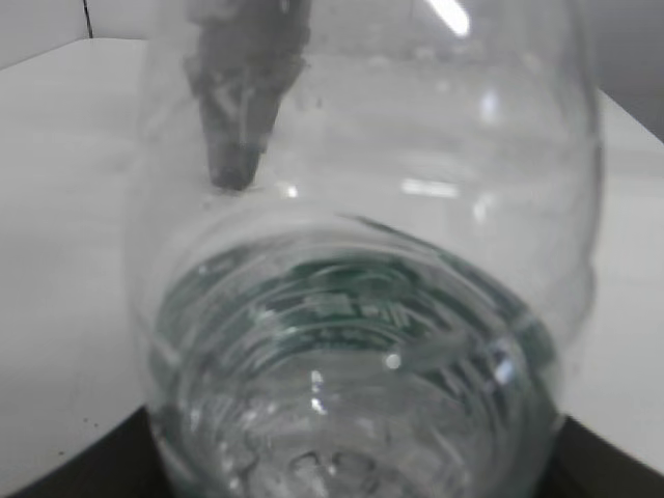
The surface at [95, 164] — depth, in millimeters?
~280mm.

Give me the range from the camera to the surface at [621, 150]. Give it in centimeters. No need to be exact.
~32cm.

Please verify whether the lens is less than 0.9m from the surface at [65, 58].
Yes.

